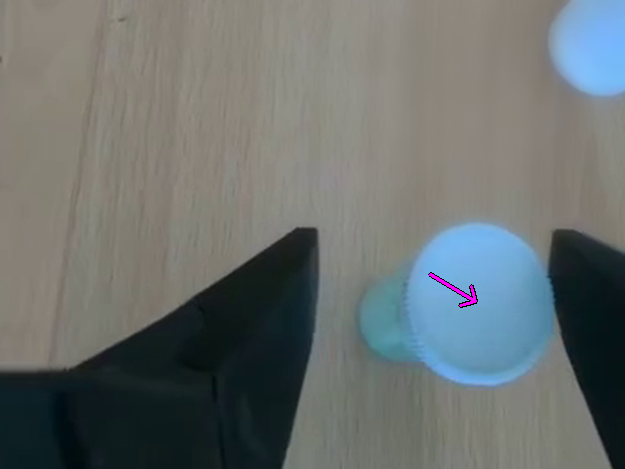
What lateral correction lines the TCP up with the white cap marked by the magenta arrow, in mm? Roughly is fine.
5 millimetres to the right
